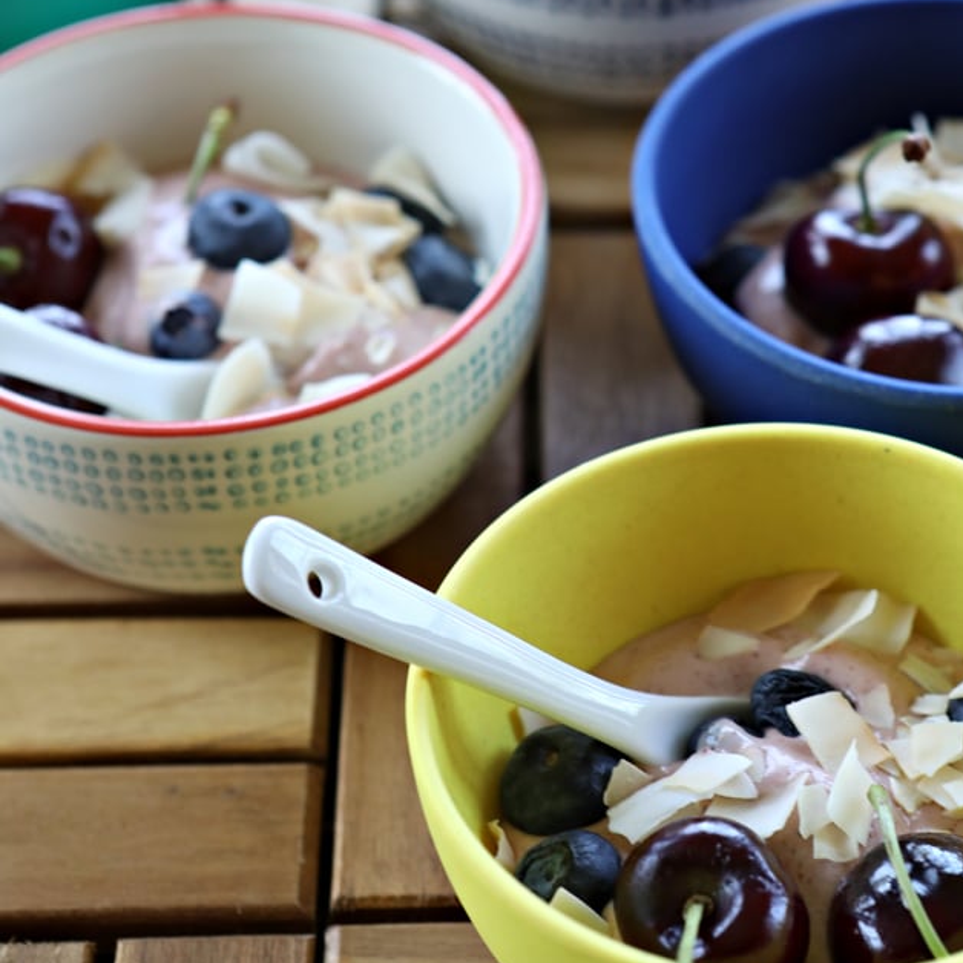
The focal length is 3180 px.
Question: To grasp the blueberry near (555, 779), what opening width is needed? A rough figure will do.
Answer: approximately 18mm

Question: What distance separates the dark red cherry near (943, 894) from the camera? A rough figure will do.
Answer: approximately 426mm

